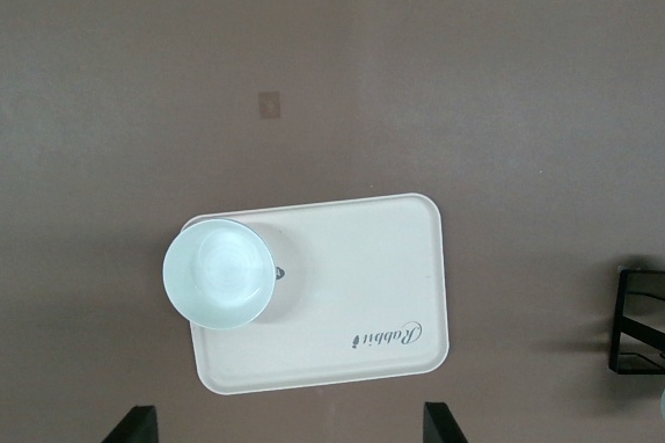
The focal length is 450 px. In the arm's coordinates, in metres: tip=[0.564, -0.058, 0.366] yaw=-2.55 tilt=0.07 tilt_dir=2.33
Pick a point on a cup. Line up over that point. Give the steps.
Cup: at (216, 271)
Where the gripper would land: (308, 247)
Error right in the picture ≈ -0.107 m
Error up in the picture ≈ -0.022 m
Picture right, in the arm's axes = (cos(yaw), sin(yaw)) = (cos(-2.55), sin(-2.55)) = (-0.830, -0.558)
Picture up, in the arm's axes = (-sin(yaw), cos(yaw)) = (0.558, -0.830)
Move = error right × picture right + error up × picture up = -0.107 × (-0.830, -0.558) + (-0.022) × (0.558, -0.830) = (0.077, 0.078) m
Goal = tip + move = (0.564, -0.058) + (0.077, 0.078) = (0.641, 0.020) m
Length of the move = √(0.077² + 0.078²) = 0.110 m
Already lined up (within 0.02 m)? 0.110 ≥ 0.02, so no
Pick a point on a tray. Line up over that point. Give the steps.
Tray: at (329, 295)
Where the gripper would land: (308, 247)
Error right in the picture ≈ 0.023 m
Error up in the picture ≈ -0.057 m
Picture right, in the arm's axes = (cos(yaw), sin(yaw)) = (cos(-2.55), sin(-2.55)) = (-0.830, -0.558)
Picture up, in the arm's axes = (-sin(yaw), cos(yaw)) = (0.558, -0.830)
Move = error right × picture right + error up × picture up = 0.023 × (-0.830, -0.558) + (-0.057) × (0.558, -0.830) = (-0.051, 0.034) m
Goal = tip + move = (0.564, -0.058) + (-0.051, 0.034) = (0.513, -0.024) m
Length of the move = √((-0.051)² + 0.034²) = 0.061 m
Already lined up (within 0.02 m)? 0.061 ≥ 0.02, so no
